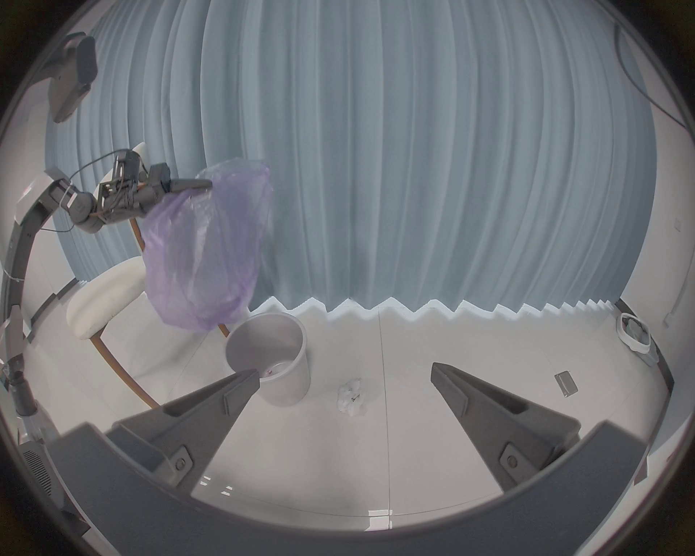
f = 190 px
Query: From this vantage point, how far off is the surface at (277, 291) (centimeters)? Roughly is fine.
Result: Approx. 88 centimeters
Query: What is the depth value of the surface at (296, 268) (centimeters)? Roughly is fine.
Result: Approx. 77 centimeters
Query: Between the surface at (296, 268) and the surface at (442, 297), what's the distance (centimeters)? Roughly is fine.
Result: Approx. 66 centimeters
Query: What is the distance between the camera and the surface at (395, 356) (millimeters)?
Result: Approx. 628 millimeters
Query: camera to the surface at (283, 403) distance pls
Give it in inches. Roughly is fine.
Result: Approx. 19 inches
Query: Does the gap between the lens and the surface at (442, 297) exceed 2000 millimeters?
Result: No
